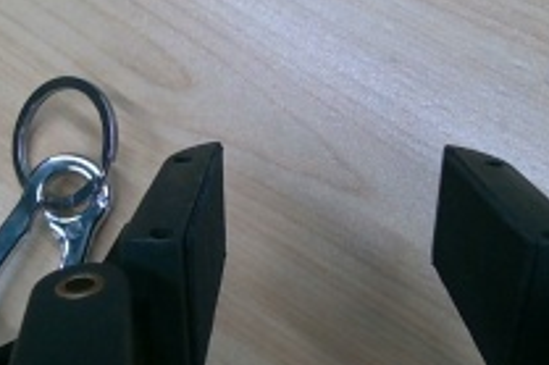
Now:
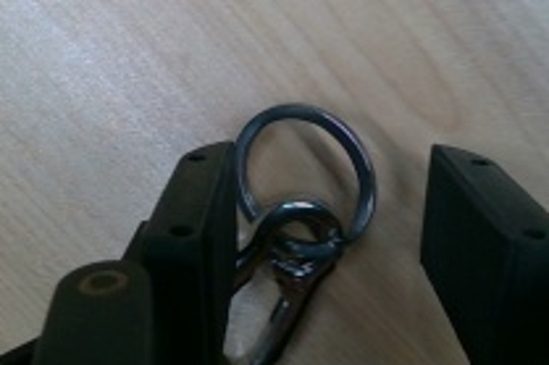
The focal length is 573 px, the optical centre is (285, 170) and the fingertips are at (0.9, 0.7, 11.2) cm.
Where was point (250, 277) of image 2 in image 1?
[28, 230]
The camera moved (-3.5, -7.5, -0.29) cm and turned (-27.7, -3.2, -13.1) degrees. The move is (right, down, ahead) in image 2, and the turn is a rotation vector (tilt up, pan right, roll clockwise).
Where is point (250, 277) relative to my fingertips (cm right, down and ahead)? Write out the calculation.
In image 1: (28, 230)
Lens distortion: small
Corrected for the turn = (28, 230) rotated by (27.7, 3.2, 13.1) degrees = (70, -117)
Shift in y = -117 - 277 = -394 px
Pixels from centre = -117 - 170 = -287 px
Depth = (focal length × move down - pixels from centre × move ahead) / shift = (573 × (-7.5) - (-287) × (-0.29)) / (-394) = (-4297.5 - 83.23) / (-394) = -4380.73 / (-394) = 11.1 cm
Right of the camera = (x - centre x) × depth / focal length = (250 - 285) × 11.1 / 573 = -0.7 cm
Down from the camera = (y - centre y) × depth / focal length = (277 - 170) × 11.1 / 573 = 2.1 cm
Offset = (right, down, depth) - fingertips = (-0.7, 2.1, 11.1) - (0.9, 0.7, 11.2) = (-1.6, 1.4, -0.1) cm
Would closing now pinch that exact spot? maybe
